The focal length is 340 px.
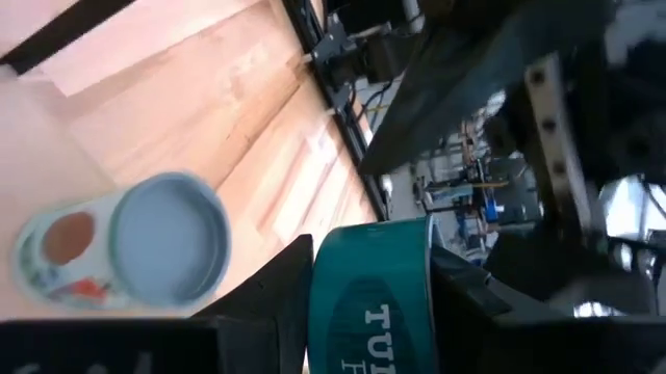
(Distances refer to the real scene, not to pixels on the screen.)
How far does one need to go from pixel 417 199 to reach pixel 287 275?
5180 millimetres

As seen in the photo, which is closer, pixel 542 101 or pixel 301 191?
pixel 542 101

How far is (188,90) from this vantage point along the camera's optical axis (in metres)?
0.346

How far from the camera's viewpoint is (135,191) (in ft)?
0.471

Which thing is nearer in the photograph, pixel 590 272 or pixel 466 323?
pixel 466 323

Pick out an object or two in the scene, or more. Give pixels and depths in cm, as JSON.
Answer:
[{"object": "teal-sided can", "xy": [369, 301], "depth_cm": 8.1}]

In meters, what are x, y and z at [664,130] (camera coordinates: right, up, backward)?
(0.117, 0.021, -0.118)

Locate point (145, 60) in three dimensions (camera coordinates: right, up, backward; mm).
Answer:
(-168, 116, -303)

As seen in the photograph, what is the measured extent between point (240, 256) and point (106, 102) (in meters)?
0.196

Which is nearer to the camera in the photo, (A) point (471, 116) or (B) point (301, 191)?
(A) point (471, 116)

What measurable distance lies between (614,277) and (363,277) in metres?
0.116

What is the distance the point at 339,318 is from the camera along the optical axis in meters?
0.082

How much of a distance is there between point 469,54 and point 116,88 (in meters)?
0.278

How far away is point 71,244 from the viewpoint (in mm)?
143

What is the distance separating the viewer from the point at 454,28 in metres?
0.120

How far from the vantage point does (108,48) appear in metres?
0.274

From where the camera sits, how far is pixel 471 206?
16.221ft

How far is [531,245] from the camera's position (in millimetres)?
161
